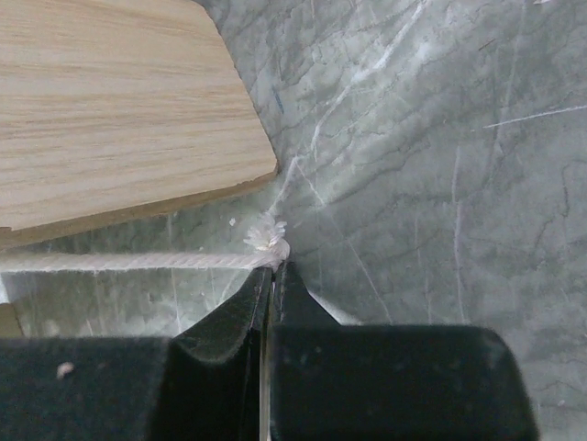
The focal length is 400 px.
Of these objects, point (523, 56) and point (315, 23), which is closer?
point (523, 56)

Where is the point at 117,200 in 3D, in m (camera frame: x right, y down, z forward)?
(-0.044, -0.005, 0.099)

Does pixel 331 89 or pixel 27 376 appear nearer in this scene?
pixel 27 376

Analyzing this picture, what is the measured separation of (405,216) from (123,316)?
0.725 ft

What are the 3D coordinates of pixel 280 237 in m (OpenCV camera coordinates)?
(-0.005, 0.007, 0.154)

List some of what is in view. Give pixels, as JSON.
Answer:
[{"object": "white cord", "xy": [81, 263]}]

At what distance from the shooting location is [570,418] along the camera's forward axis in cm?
10.0

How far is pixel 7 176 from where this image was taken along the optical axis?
8.5cm

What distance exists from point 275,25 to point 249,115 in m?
0.031

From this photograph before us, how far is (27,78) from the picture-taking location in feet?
0.315

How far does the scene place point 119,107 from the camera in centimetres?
11.0

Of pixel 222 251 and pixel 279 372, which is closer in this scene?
pixel 279 372

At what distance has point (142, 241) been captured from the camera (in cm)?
22.7

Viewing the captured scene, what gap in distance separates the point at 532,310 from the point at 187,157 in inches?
4.07

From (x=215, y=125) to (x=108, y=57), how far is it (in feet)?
0.120

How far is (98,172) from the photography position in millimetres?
99

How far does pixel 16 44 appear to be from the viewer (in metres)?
0.098

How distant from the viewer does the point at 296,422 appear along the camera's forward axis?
2.9 cm
